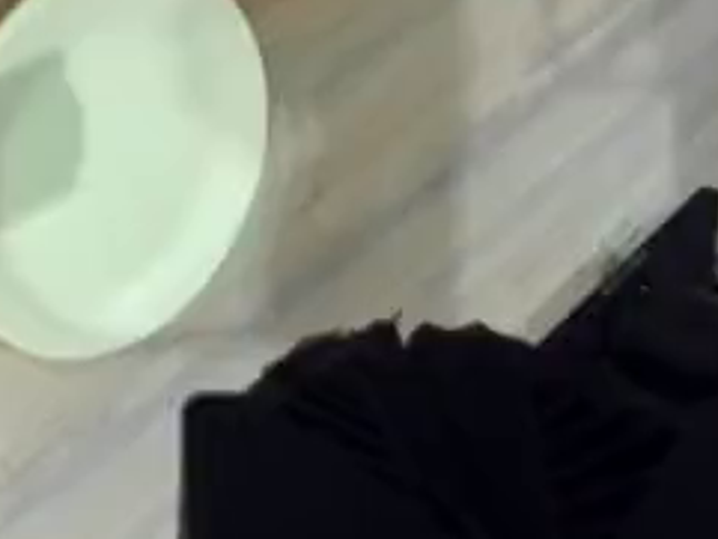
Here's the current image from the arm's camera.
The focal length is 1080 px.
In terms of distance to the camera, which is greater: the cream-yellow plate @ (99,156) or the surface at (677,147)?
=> surface at (677,147)
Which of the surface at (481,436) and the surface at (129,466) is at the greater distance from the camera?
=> surface at (129,466)
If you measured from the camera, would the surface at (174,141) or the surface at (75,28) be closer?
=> surface at (75,28)
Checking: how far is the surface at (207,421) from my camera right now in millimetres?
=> 159
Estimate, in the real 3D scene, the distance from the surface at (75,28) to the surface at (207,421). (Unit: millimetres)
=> 149
